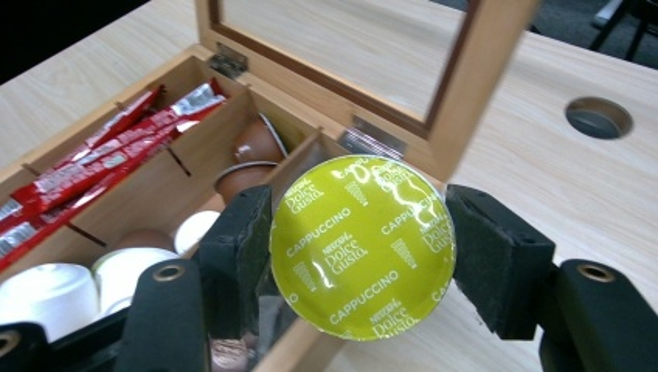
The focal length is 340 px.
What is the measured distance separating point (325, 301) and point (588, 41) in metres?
1.615

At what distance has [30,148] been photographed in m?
0.338

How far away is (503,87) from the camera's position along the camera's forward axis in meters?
0.314

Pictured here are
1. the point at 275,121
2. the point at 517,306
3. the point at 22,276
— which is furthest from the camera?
the point at 275,121

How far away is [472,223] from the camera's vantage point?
0.260ft

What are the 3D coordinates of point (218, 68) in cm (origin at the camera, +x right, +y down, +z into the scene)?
(-8.5, -9.0, 26.0)

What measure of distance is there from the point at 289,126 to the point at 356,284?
0.543ft

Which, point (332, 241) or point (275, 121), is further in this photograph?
point (275, 121)

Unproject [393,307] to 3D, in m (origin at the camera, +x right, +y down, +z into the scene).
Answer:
(0.015, 0.029, 0.079)

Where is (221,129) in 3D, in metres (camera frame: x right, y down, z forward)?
(-0.076, -0.040, 0.238)

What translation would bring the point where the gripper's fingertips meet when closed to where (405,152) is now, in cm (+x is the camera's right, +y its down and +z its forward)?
(3.5, -2.5, 7.7)

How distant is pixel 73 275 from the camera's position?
0.589 feet

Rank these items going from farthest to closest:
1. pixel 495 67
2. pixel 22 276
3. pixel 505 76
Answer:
1. pixel 505 76
2. pixel 22 276
3. pixel 495 67

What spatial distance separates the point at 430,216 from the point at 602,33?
1.088m

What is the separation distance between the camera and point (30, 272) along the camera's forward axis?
0.177m

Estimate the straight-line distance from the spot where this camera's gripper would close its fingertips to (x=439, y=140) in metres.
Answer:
0.082

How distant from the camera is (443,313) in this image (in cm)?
21.2

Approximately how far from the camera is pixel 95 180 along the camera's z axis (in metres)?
0.203

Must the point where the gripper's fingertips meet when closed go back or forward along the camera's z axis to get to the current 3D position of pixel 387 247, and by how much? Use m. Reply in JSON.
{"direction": "back", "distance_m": 0.031}

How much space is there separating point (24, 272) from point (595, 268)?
248 mm

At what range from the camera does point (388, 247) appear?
0.268 feet

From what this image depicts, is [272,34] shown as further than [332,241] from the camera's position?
Yes

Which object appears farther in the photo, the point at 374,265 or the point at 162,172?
the point at 162,172

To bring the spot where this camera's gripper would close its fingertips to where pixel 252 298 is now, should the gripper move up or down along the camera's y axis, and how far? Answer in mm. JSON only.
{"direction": "down", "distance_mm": 18}

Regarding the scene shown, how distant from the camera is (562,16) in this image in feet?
4.376

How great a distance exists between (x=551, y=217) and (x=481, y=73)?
0.151 metres

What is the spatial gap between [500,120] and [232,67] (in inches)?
9.00
